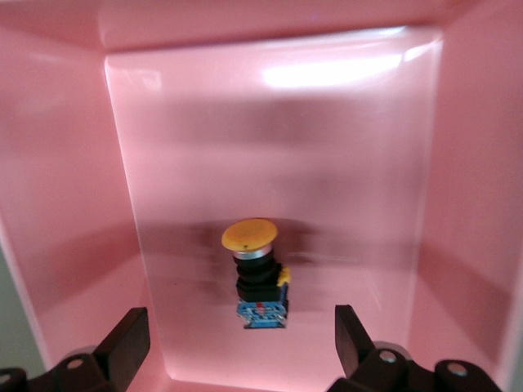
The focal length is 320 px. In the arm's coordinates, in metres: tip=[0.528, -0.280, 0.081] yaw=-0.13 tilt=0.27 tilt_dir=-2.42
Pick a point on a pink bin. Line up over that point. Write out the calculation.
Pink bin: pixel (355, 122)
Going straight down, the gripper lands at: (260, 261)
Error right in the picture ~ 0.058 m
Error up in the picture ~ 0.089 m
Picture right, in the arm's axes = (cos(yaw), sin(yaw)) = (cos(-0.13), sin(-0.13)) = (0.992, -0.130)
Picture up, in the arm's axes = (-sin(yaw), cos(yaw)) = (0.130, 0.992)
Move = error right * picture right + error up * picture up = 0.058 * (0.992, -0.130) + 0.089 * (0.130, 0.992) = (0.069, 0.081) m
New position = tip + move = (0.528, -0.280) + (0.069, 0.081) = (0.597, -0.199) m
Distance to move = sqrt(0.069**2 + 0.081**2) = 0.106 m
Lined up before moving (within 0.02 m)? 0.106 >= 0.02, so no
